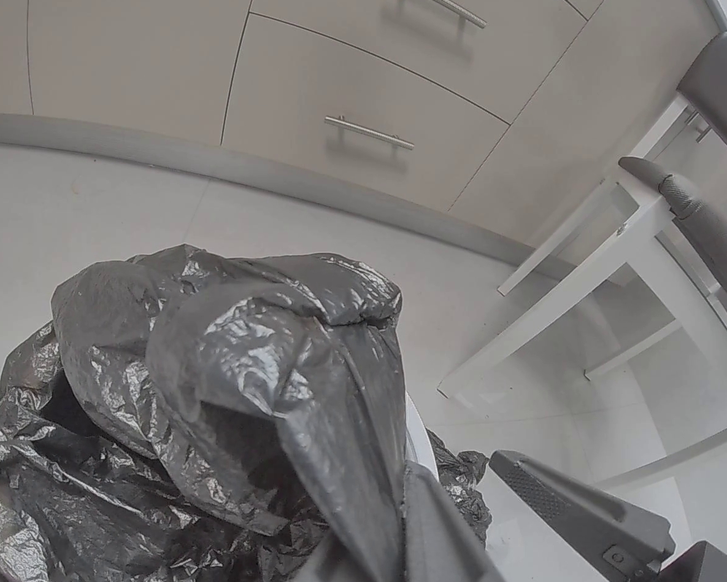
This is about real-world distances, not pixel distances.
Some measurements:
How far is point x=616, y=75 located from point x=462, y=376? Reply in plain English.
The direct distance between point x=616, y=75 and point x=462, y=376 works out to 60.1 centimetres.
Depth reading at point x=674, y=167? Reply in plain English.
Measured from the camera, point x=674, y=167 is 52.6 centimetres away.
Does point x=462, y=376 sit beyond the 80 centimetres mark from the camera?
no
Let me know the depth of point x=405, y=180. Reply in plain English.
The estimated depth of point x=405, y=180 from the camera is 58.3 centimetres.
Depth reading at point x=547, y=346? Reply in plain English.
Point x=547, y=346 lies at roughly 71.3 centimetres from the camera.
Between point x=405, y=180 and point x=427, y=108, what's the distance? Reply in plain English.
Taking depth into account, point x=405, y=180 and point x=427, y=108 are 14.3 centimetres apart.
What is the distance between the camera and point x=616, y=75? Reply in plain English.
The distance between the lens and point x=616, y=75 is 39.2 centimetres.
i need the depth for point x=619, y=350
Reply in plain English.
Point x=619, y=350 sits 63.8 centimetres from the camera.
